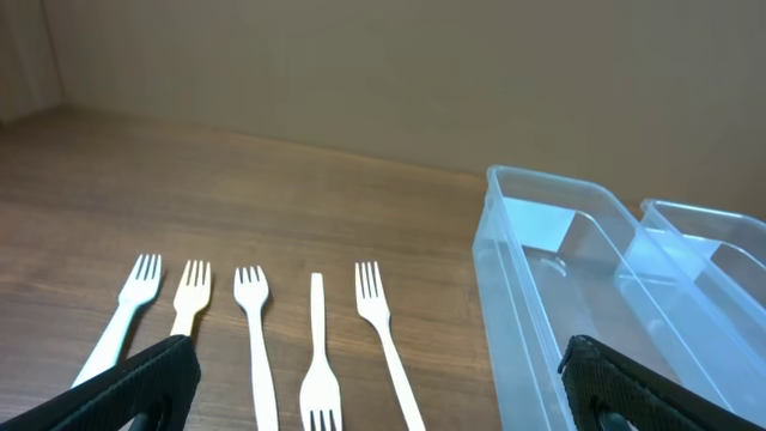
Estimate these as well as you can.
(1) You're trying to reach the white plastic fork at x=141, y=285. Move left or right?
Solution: For the white plastic fork at x=141, y=285, it's left.
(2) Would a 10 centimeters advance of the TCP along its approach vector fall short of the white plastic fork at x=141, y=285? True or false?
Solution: true
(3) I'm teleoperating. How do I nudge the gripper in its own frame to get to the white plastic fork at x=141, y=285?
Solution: It's 19.9 centimeters left, 11.9 centimeters down and 18.9 centimeters forward.
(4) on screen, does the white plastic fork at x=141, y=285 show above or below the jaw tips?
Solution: The white plastic fork at x=141, y=285 appears above the jaw tips in the photo.
